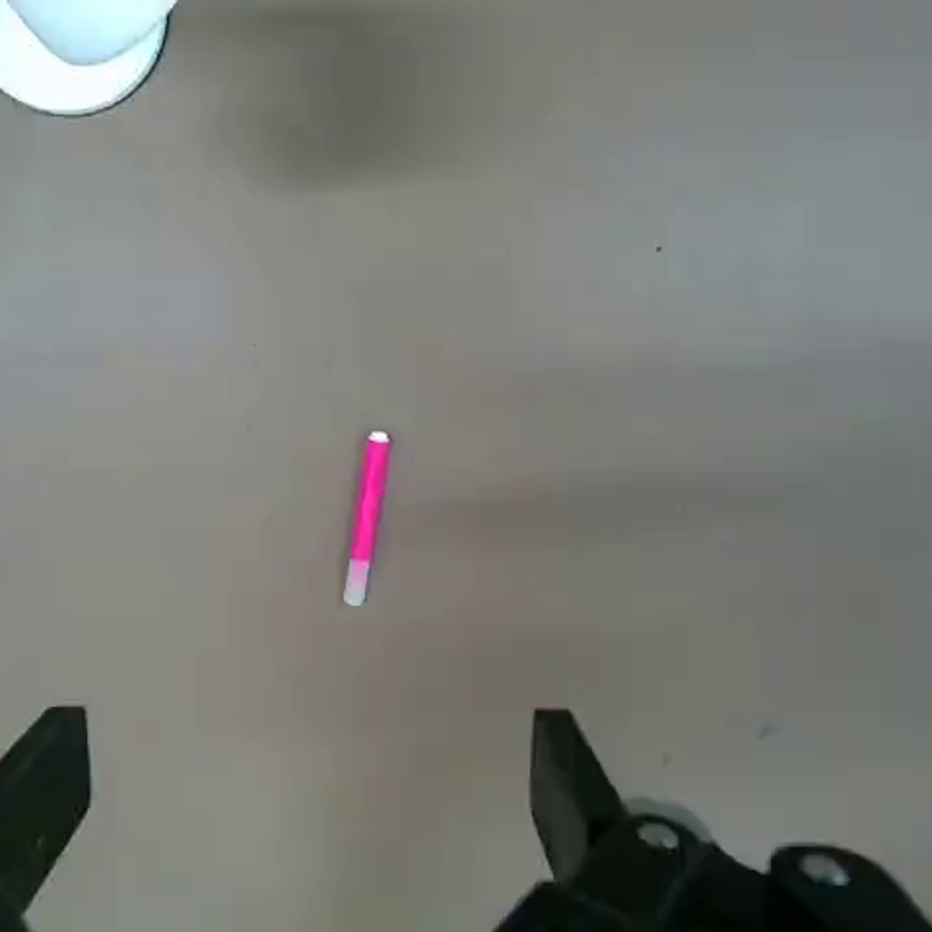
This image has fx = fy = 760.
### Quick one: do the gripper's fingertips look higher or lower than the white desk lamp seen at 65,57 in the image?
In the image, the gripper's fingertips appear lower than the white desk lamp seen at 65,57.

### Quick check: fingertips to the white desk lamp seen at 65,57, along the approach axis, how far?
Approx. 14.9 centimeters.

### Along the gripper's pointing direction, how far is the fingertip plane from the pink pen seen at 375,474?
Around 40.2 centimeters forward.

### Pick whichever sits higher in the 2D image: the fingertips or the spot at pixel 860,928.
The fingertips are higher in the 2D image.

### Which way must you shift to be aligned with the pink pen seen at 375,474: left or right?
Right for the pink pen seen at 375,474.

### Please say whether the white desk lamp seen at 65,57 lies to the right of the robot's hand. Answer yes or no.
no

